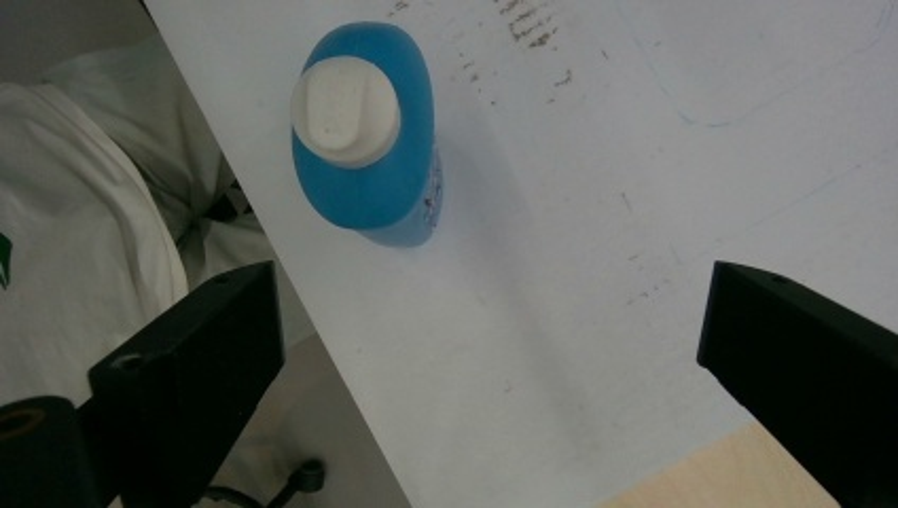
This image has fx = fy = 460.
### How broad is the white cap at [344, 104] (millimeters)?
32 mm

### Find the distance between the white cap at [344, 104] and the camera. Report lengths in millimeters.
131 mm

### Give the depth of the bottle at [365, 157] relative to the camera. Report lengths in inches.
5.6 in

